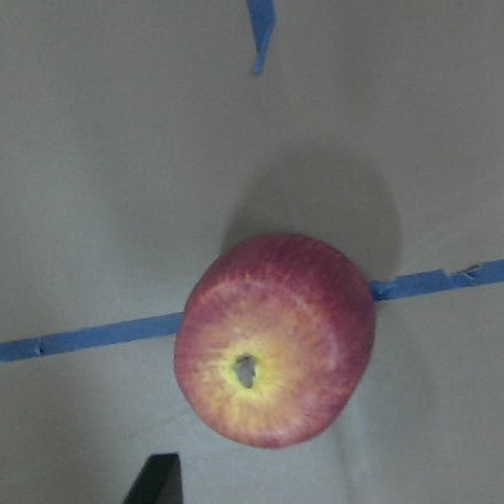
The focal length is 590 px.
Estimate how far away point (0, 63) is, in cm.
24.0
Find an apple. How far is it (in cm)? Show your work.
Position in the image: (276, 333)
Endpoints: (225, 436), (322, 242)
Size in pixels = sqrt((322 - 225)^2 + (436 - 242)^2) = 217 px
Actual size: about 8.0 cm
Depth = focal length * actual size / size in pixels = 590 * 8.0 / 217 = 21.8 cm
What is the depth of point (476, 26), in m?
0.223
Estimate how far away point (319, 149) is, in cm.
24.1
